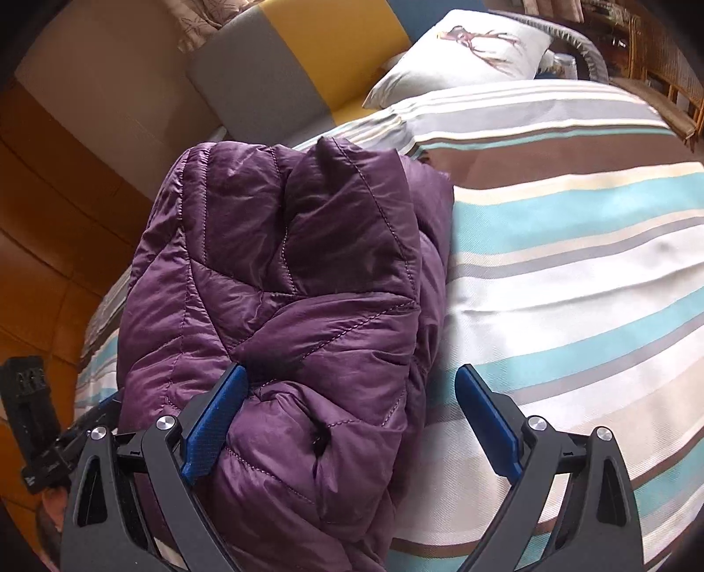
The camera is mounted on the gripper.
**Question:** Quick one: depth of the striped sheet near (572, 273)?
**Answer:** about 4.8 inches

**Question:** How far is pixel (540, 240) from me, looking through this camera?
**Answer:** about 5.6 inches

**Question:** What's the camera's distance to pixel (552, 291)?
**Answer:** about 4.9 inches

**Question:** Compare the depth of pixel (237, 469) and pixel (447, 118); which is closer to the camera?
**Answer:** pixel (237, 469)

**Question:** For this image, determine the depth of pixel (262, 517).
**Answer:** about 2.6 inches

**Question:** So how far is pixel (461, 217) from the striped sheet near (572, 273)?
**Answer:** about 3.2 inches

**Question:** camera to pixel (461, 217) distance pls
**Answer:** about 6.4 inches

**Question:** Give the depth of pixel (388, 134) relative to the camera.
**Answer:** about 9.8 inches

